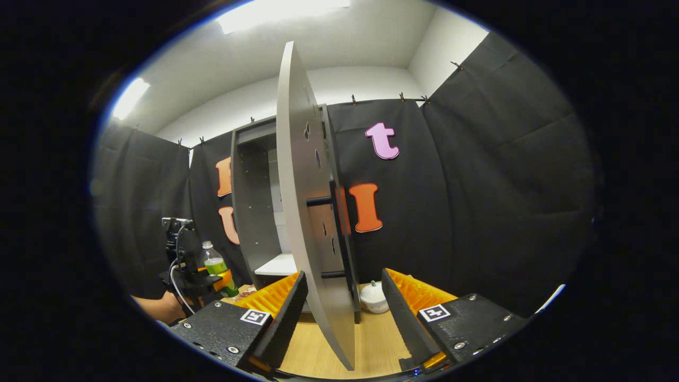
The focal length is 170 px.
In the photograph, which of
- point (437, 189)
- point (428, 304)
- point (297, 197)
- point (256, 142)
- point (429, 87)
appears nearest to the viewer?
point (428, 304)

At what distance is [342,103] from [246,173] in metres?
0.798

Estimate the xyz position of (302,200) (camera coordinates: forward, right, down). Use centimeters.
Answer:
(16.7, -3.8, 0.6)

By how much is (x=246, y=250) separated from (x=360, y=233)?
561 mm

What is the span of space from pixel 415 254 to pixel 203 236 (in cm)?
140.4

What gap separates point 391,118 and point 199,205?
1.496 meters

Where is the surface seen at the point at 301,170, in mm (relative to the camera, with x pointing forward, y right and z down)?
(182, -43, -31)

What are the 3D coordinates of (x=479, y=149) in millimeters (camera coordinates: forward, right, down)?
(639, 723, -269)

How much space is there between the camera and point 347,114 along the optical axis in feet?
3.119

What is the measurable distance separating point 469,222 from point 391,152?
0.640 metres

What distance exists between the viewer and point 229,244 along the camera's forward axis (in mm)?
903

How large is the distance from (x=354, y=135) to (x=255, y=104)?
3.842 feet

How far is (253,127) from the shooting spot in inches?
21.47

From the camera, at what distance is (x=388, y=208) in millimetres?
870

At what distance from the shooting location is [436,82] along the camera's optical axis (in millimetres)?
1102

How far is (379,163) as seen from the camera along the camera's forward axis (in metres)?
0.902

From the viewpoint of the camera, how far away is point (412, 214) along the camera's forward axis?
0.858 m

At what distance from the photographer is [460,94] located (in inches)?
24.73

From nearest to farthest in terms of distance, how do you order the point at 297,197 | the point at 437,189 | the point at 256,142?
the point at 297,197 → the point at 256,142 → the point at 437,189

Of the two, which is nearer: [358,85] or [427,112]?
[427,112]

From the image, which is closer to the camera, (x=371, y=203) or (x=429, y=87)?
(x=371, y=203)

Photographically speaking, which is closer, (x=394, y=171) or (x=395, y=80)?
(x=394, y=171)

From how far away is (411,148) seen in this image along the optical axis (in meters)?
0.909
